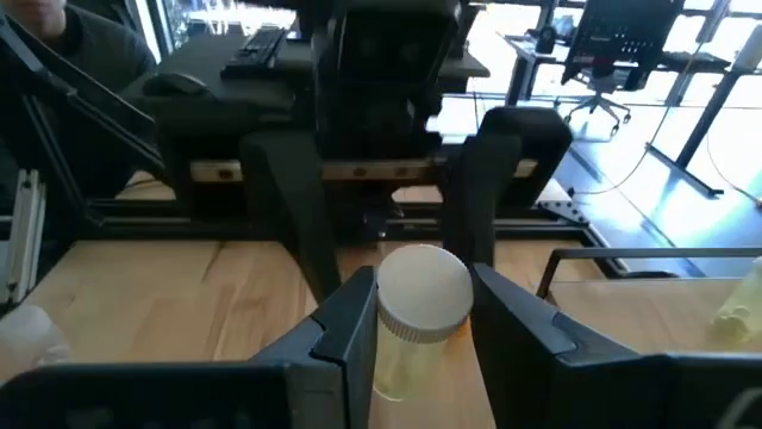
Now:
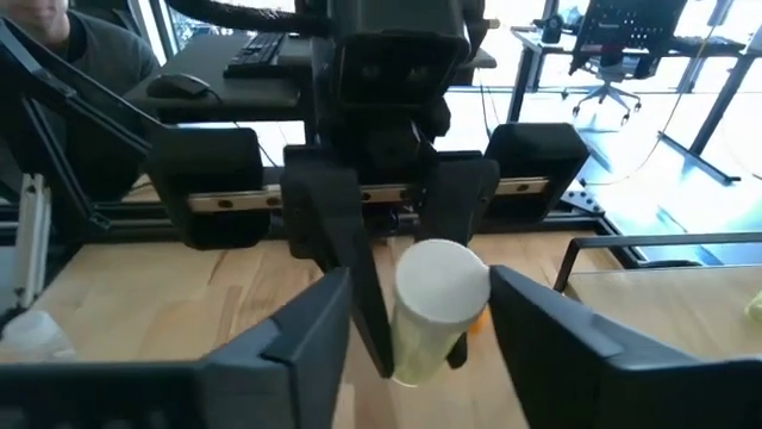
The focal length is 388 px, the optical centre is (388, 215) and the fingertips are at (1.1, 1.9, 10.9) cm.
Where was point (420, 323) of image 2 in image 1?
[403, 331]
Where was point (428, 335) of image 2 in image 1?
[411, 344]
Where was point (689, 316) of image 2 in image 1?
[660, 325]
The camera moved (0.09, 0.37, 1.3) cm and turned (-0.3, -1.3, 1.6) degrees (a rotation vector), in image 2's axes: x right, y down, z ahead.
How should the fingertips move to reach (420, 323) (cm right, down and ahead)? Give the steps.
Same point in image 1: (403, 331)
Lens distortion: small
Corrected for the turn = (403, 331) rotated by (0.3, 1.3, -1.6) degrees = (415, 328)
Parallax in x = 415 - 420 = -5 px, too small to triangulate
Depth by eye ≈ 10.2 cm
Right of the camera = (x - centre x) × depth / focal length = (420 - 388) × 10.2 / 388 = 0.8 cm
Down from the camera = (y - centre y) × depth / focal length = (323 - 215) × 10.2 / 388 = 2.8 cm
Offset = (right, down, depth) - fingertips = (0.8, 2.8, 10.2) - (1.1, 1.9, 10.9) = (-0.3, 0.9, -0.7) cm
Would the fingertips close on that exact spot? yes
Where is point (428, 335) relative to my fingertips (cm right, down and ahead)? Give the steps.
Same point in image 1: (411, 344)
Lens distortion: small
Corrected for the turn = (411, 344) rotated by (0.3, 1.3, -1.6) degrees = (423, 341)
Parallax in y = 341 - 335 = 6 px, too small to triangulate
Depth by eye ≈ 10.7 cm
Right of the camera = (x - centre x) × depth / focal length = (428 - 388) × 10.7 / 388 = 1.1 cm
Down from the camera = (y - centre y) × depth / focal length = (335 - 215) × 10.7 / 388 = 3.3 cm
Offset = (right, down, depth) - fingertips = (1.1, 3.3, 10.7) - (1.1, 1.9, 10.9) = (0.0, 1.4, -0.2) cm
Would the fingertips close on that exact spot? maybe
